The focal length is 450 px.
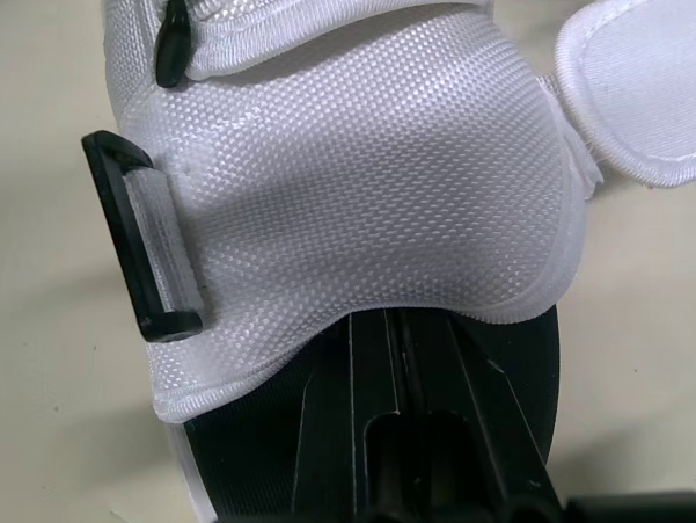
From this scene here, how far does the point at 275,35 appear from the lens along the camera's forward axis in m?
0.07

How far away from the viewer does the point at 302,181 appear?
0.08m

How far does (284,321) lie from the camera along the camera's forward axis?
0.250 feet

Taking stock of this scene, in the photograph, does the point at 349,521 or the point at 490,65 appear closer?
the point at 349,521

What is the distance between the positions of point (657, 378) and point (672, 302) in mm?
24

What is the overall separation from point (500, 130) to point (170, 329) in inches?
2.47

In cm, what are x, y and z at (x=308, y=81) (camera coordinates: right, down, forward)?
(-0.7, -3.0, 7.6)

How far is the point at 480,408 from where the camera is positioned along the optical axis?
2.41 inches

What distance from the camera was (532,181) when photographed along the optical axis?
79 millimetres

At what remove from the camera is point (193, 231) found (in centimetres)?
7.7

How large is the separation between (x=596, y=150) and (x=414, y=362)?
0.218 feet

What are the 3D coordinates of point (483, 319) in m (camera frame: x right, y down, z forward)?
(0.024, 0.010, 0.081)

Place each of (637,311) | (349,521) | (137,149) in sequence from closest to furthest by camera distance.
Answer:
(349,521) < (137,149) < (637,311)

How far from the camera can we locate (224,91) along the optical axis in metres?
0.08

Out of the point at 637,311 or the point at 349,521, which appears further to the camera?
the point at 637,311

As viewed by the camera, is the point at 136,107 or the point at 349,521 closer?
the point at 349,521

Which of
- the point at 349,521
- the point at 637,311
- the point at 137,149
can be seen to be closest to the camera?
the point at 349,521

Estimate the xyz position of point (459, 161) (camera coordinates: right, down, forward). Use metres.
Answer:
(0.019, -0.017, 0.076)

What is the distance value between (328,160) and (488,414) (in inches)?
1.82

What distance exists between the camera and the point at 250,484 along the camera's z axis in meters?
0.09

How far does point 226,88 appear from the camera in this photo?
0.08 meters

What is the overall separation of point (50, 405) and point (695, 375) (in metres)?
0.20

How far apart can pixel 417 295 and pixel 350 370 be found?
0.02 metres
